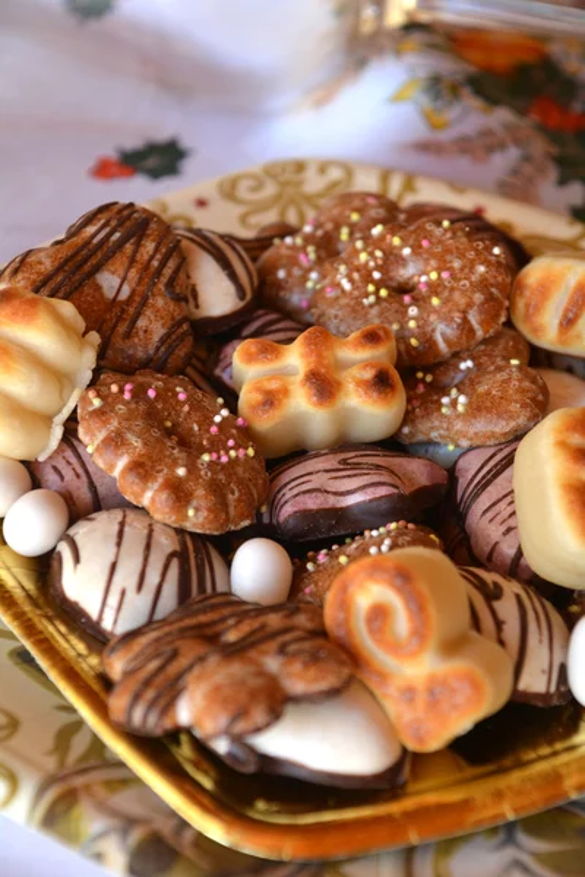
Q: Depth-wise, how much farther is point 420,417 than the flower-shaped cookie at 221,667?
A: 0.071 m
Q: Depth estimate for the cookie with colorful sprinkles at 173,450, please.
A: 0.329 m
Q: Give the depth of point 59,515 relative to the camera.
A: 0.336 m
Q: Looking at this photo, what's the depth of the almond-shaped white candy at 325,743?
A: 0.291 m
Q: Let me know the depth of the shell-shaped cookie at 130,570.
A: 0.316 m
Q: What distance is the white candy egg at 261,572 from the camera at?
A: 0.325 m
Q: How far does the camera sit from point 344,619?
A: 0.300 m
